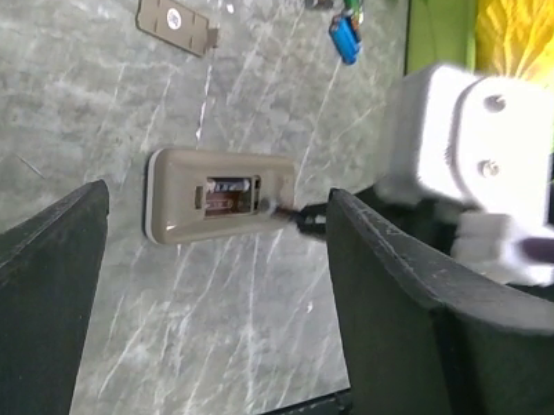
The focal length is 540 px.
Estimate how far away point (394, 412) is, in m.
0.09
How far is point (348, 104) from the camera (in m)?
0.49
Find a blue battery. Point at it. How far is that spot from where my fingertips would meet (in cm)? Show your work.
Where the fingertips would meet: pixel (217, 198), depth ≈ 14.9 cm
Blue battery: pixel (343, 33), depth ≈ 46.1 cm
Forward = object depth − fingertip depth = 46.1 − 14.9 = 31.2 cm
Right of the fingertips ≈ 9.5 cm
Down from the fingertips ≈ -10.4 cm
Total distance = √(forward² + right² + down²) = √(31.2² + 9.5² + (-10.4)²) = 34.2 cm
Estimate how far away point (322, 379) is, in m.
0.45
